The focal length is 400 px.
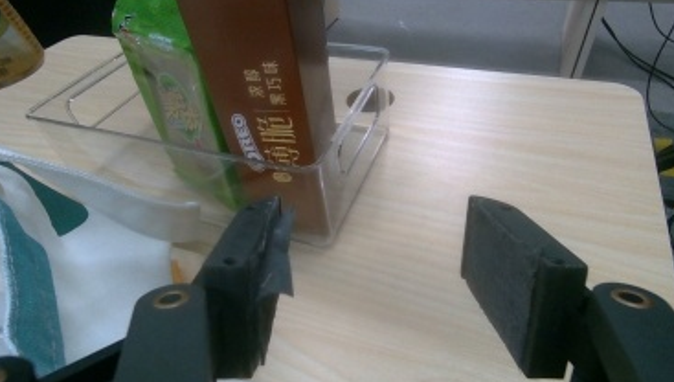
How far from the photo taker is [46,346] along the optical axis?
0.418 feet

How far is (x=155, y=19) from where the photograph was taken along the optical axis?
0.239 m

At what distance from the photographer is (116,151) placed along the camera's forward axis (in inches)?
12.02

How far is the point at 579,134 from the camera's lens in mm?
347

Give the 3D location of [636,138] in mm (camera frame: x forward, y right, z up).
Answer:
(336, 254, 44)

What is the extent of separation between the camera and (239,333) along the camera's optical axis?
0.072m

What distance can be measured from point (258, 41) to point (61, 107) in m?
0.243

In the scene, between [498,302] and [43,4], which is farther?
[43,4]

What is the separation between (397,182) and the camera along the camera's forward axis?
0.325 meters

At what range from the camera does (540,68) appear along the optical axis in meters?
1.654

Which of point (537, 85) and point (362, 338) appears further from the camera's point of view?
point (537, 85)

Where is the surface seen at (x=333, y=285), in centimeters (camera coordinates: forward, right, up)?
(26.2, -0.2, -6.2)

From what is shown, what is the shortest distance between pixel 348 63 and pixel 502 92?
0.163m

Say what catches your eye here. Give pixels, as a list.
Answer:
- clear tray [353,116]

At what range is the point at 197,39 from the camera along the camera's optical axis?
0.196 m

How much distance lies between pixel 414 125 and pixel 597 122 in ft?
0.533

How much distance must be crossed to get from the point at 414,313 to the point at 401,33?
6.515 ft
